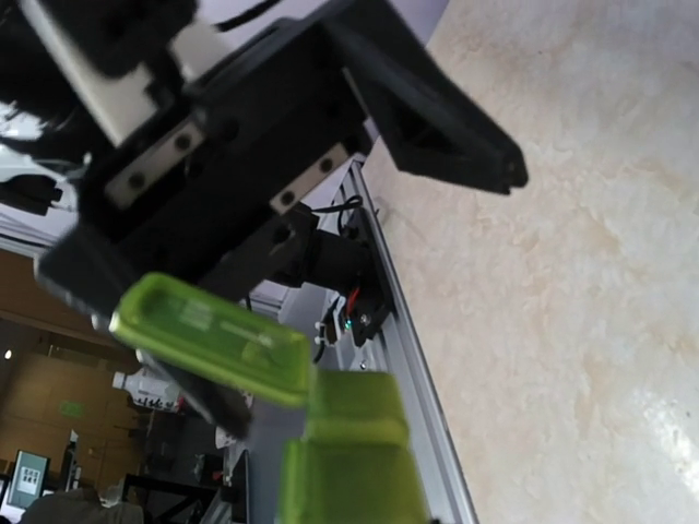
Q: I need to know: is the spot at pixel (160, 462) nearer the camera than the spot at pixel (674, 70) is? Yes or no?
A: No
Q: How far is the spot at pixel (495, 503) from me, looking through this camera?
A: 33.4 cm
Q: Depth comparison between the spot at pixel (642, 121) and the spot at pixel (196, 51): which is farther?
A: The spot at pixel (642, 121)
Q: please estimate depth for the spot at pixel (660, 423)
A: 24.5 cm
